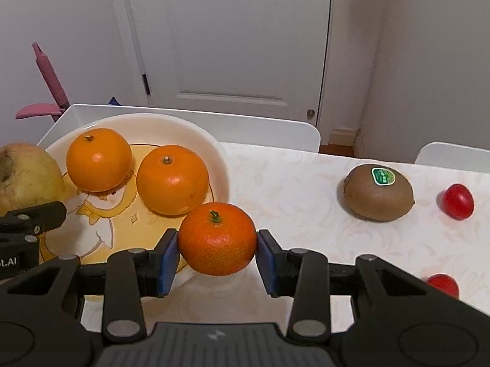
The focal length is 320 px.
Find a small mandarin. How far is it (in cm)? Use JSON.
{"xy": [217, 238], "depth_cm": 12.2}
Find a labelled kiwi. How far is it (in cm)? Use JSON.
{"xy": [379, 193], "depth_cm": 22.0}
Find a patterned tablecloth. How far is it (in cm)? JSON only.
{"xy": [300, 190], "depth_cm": 26.7}
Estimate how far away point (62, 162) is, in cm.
28.0
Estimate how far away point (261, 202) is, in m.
0.262
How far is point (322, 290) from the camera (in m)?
0.072
